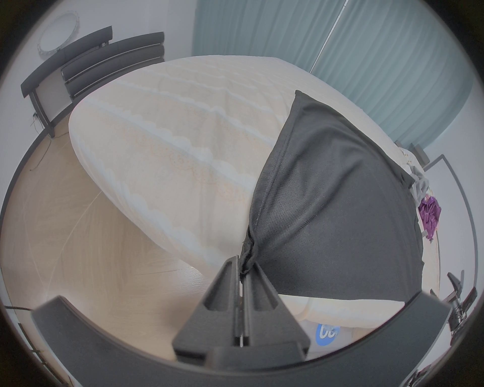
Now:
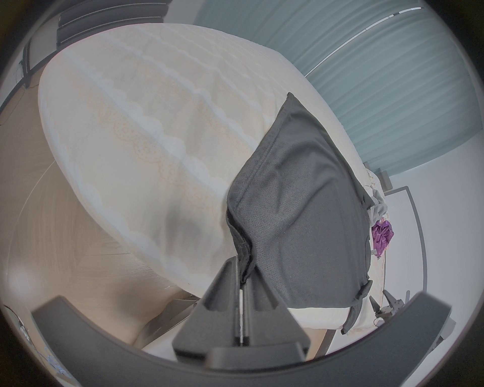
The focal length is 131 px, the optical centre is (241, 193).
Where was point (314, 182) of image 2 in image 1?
[342, 165]
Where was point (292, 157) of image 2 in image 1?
[313, 145]
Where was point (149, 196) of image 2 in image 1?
[187, 195]
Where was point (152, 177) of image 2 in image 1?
[188, 181]
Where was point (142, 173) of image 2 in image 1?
[180, 178]
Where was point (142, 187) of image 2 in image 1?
[180, 189]
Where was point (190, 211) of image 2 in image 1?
[224, 204]
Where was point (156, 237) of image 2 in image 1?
[196, 230]
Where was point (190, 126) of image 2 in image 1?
[213, 137]
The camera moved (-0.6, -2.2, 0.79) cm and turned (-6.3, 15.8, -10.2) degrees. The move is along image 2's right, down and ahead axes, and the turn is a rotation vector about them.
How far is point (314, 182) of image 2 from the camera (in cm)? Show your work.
Same point in image 1: (342, 165)
Lens distortion: too large to triangulate
Depth: about 19.4 cm
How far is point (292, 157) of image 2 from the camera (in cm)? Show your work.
Same point in image 1: (313, 145)
Lens distortion: too large to triangulate
Depth: about 18.3 cm
